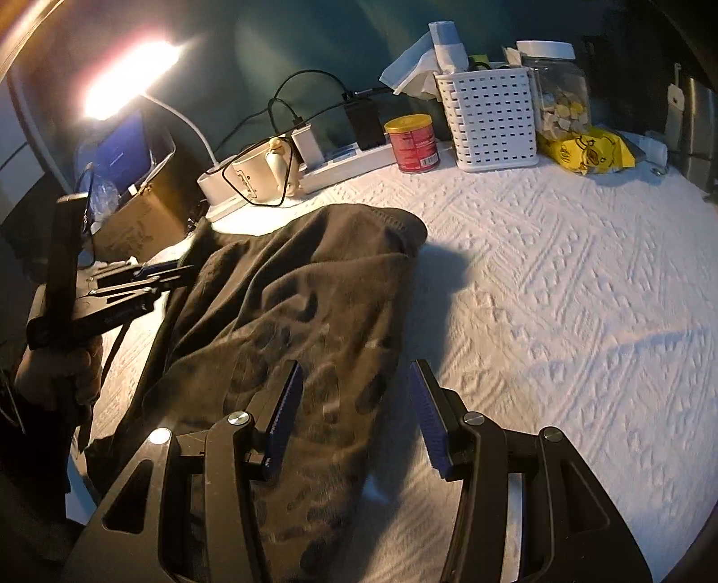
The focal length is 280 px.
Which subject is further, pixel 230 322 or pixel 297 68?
pixel 297 68

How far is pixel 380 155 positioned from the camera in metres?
0.33

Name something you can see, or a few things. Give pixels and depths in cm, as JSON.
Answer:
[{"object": "cream mug", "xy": [255, 175], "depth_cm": 35.8}, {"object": "brown garment", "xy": [287, 314], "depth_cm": 18.0}, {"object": "red tin", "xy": [413, 143], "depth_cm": 27.2}, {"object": "white basket", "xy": [493, 120], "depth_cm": 21.1}, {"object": "white textured cloth", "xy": [560, 292], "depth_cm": 14.3}]

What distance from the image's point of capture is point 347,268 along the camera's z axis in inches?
7.07

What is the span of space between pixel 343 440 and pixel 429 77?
0.35 m

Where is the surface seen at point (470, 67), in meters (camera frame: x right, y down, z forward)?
(0.116, -0.225, 0.189)

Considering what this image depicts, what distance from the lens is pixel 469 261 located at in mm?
188

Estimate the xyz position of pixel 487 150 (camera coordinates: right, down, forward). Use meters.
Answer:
(0.138, -0.149, 0.239)

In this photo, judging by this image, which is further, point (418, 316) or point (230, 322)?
point (230, 322)

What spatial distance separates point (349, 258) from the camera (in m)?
0.19

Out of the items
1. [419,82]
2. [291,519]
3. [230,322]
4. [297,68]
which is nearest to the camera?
[291,519]

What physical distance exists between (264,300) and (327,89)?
0.29m

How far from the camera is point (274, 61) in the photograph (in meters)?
0.26

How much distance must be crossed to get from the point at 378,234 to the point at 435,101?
23.8 centimetres

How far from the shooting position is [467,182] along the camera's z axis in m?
0.25

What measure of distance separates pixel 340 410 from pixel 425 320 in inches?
3.04

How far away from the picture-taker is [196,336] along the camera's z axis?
20.2 cm

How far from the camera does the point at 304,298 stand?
0.598 ft
